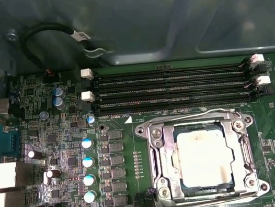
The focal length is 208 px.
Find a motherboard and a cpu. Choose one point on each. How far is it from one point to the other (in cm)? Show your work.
Motherboard: at (122, 150), depth ~ 16.9 cm
Cpu: at (204, 160), depth ~ 16.5 cm
Difference in the image plane ~ 6.7 cm
Depth difference = 16.9 - 16.5 = 0.4 cm
Total distance = sqrt(difference in the image plane**2 + depth difference**2) = sqrt(6.7**2 + 0.4**2) = 6.7 cm
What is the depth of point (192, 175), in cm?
16.3
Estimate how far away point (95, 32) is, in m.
0.15
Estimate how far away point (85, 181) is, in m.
0.16
